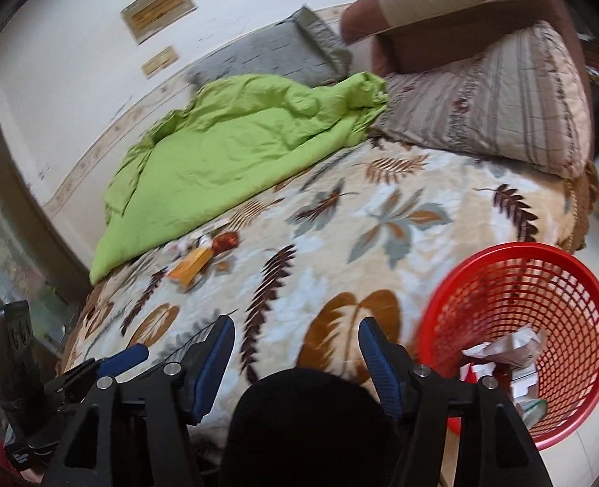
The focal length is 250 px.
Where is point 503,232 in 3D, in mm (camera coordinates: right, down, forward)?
(259, -18, 235)

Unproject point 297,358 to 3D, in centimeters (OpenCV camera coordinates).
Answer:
(-0.2, 12.6, 25.1)

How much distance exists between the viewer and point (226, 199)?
0.70 m

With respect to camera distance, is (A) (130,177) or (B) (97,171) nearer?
(A) (130,177)

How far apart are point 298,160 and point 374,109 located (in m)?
0.28

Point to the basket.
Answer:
[513, 248]

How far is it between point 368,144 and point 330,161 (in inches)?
4.71

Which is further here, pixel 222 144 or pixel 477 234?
pixel 222 144

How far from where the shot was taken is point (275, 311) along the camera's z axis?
12.02 inches

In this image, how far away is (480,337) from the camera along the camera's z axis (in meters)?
0.24

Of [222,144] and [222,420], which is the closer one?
[222,420]

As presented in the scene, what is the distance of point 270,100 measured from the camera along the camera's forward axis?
76.5 centimetres

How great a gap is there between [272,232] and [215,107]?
653 mm

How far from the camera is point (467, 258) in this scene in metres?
0.24

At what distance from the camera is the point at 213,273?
467 millimetres

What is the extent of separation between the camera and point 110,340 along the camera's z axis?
425 mm

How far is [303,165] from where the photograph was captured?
2.253 ft

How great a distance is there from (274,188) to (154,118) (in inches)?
30.09
